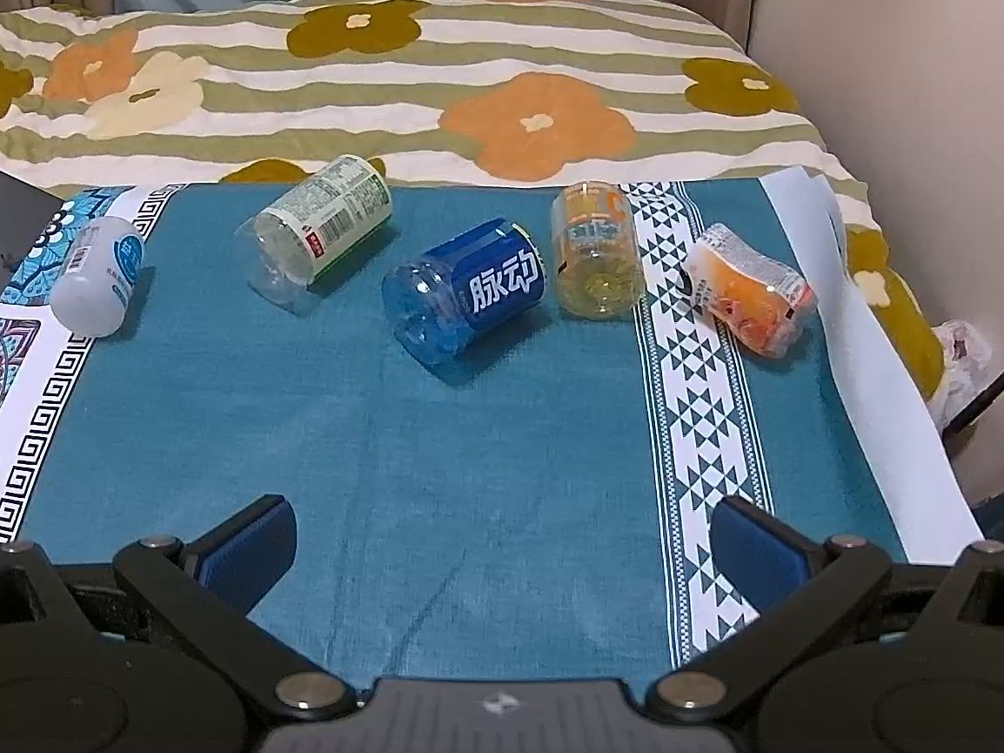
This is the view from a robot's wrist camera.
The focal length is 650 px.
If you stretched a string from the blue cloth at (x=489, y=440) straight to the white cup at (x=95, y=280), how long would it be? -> 28.5 cm
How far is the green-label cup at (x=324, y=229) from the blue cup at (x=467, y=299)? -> 11.9 cm
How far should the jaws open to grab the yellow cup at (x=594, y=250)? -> 5.1 cm
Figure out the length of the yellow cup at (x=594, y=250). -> 9.4 cm
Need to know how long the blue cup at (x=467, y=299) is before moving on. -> 10.3 cm
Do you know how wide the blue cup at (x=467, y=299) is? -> 6.0 cm
